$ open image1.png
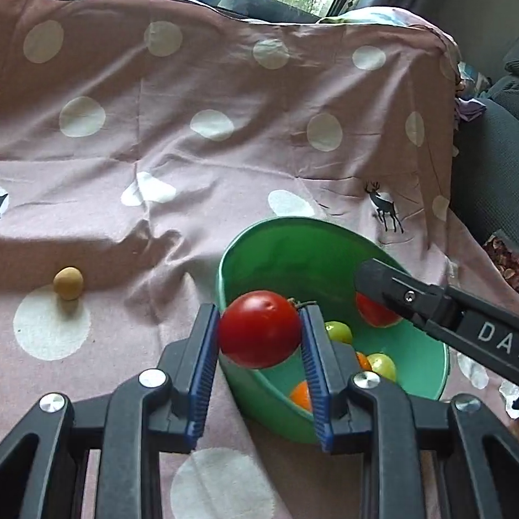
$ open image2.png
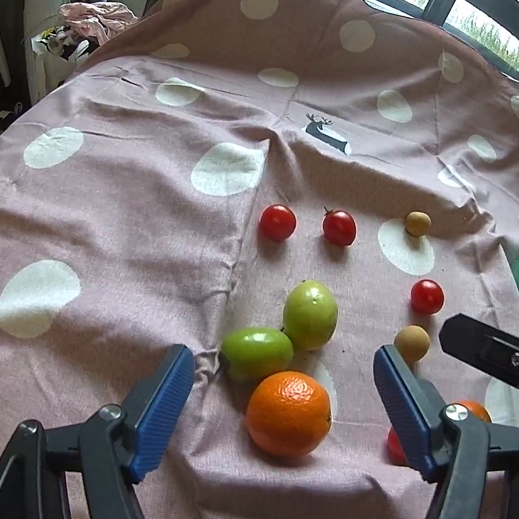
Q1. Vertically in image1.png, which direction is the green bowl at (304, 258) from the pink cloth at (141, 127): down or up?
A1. down

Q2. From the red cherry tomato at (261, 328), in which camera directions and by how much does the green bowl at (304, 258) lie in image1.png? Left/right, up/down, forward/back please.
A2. 4.1 cm right, 0.4 cm up and 22.9 cm forward

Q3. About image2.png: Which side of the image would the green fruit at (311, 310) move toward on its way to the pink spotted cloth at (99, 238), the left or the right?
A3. left

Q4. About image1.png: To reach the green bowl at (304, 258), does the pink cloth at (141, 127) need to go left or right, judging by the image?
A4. right

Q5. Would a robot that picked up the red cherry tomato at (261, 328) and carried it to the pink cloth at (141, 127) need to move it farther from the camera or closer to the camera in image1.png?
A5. farther

